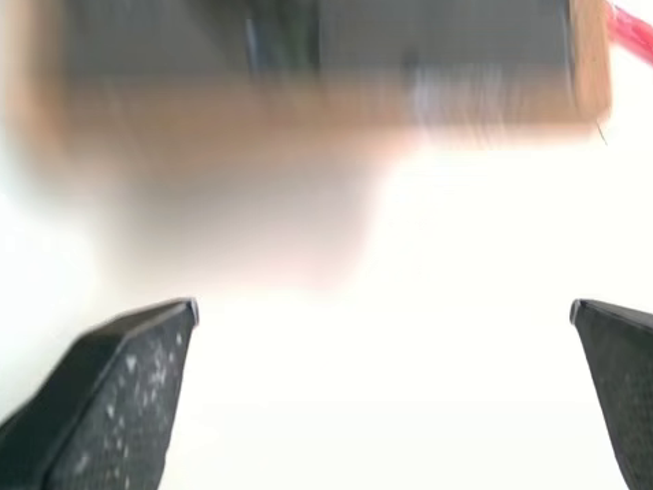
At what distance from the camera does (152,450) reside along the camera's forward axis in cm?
7.9

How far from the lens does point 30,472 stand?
0.056 meters

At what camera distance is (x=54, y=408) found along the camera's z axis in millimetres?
63

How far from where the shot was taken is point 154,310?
95mm

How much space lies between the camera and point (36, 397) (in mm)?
65

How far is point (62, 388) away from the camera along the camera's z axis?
0.065 m
